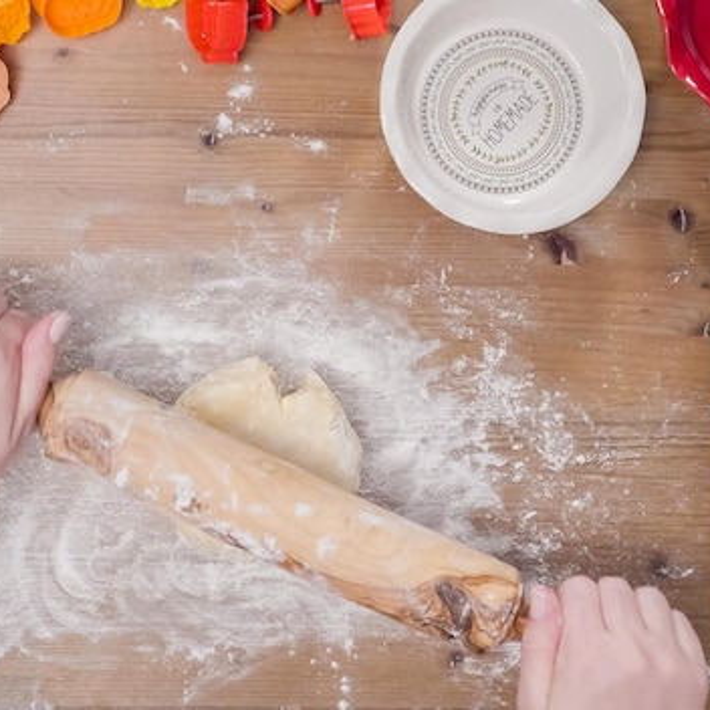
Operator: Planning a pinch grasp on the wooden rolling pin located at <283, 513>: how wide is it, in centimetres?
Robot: 4.9 centimetres.
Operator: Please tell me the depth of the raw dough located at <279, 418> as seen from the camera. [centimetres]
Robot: 98.6 centimetres.
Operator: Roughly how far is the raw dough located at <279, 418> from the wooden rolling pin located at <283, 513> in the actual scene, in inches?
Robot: 3.0 inches.
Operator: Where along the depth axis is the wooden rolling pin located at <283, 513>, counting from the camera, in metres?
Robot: 0.927 metres.
